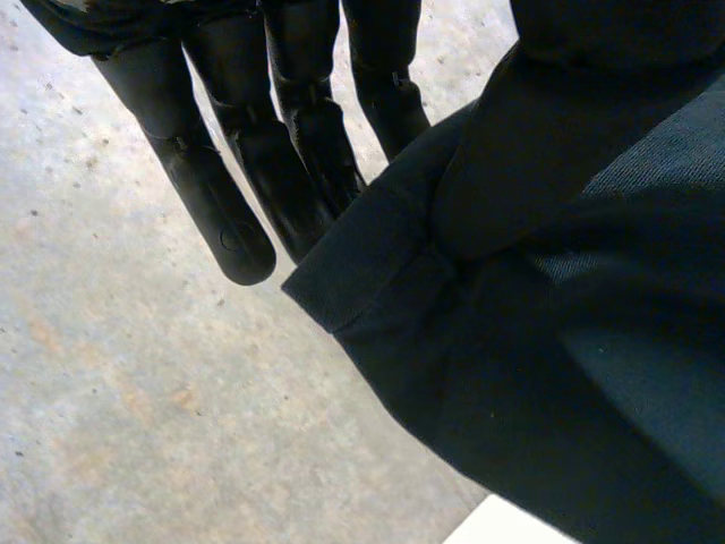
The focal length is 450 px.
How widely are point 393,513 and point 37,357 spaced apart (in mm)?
545

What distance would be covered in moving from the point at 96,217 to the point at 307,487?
0.499 meters

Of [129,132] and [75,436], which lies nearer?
[75,436]

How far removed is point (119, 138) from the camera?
67.4cm

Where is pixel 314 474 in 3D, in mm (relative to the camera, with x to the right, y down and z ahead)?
(-72, 289, 646)

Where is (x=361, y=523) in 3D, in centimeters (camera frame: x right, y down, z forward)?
(-0.2, 36.2, 64.7)

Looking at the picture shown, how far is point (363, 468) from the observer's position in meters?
0.664

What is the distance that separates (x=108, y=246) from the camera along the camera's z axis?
2.097 feet

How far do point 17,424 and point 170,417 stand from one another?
0.184 meters

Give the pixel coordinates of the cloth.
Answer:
(544, 341)

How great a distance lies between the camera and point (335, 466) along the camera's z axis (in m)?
0.655

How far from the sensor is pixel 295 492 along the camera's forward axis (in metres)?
0.634

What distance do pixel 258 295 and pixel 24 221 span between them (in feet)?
1.111

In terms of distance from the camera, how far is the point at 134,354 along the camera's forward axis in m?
0.619

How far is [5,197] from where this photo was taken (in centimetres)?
61.8

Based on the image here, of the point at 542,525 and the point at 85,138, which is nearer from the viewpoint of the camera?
the point at 542,525

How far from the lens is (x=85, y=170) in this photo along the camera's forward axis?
0.652 metres
